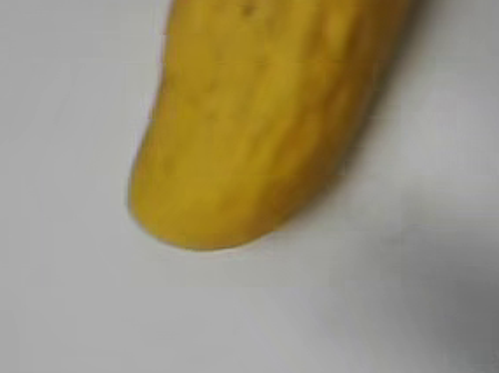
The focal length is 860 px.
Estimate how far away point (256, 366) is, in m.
0.295
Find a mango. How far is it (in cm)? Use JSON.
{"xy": [279, 46], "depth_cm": 23.3}
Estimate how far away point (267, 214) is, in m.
0.248
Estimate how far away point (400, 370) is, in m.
0.283
